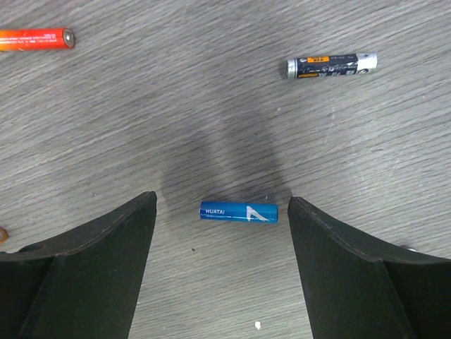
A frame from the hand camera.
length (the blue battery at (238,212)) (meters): 0.043
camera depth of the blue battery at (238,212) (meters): 0.150
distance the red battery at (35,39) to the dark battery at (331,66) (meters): 0.150
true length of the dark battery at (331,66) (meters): 0.043
